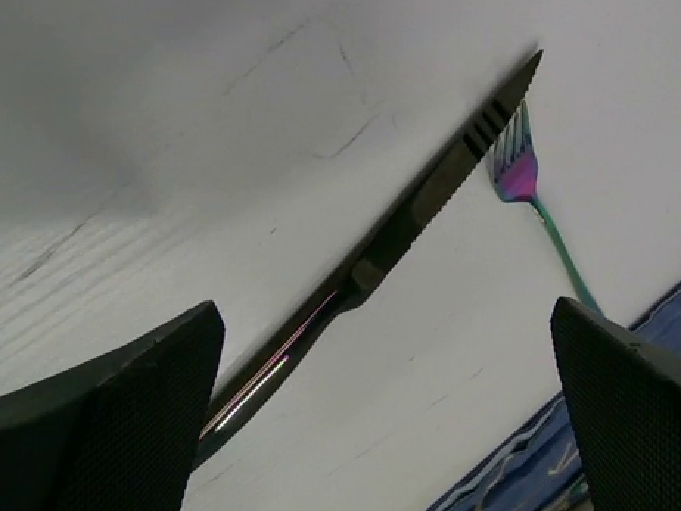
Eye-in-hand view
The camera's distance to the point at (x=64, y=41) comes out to 135 mm.
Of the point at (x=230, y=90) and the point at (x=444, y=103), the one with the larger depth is the point at (x=444, y=103).
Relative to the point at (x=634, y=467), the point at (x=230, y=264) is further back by 94 mm.
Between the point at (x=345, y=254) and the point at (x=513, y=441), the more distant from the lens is the point at (x=513, y=441).
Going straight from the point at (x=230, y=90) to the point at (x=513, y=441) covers 298 mm.
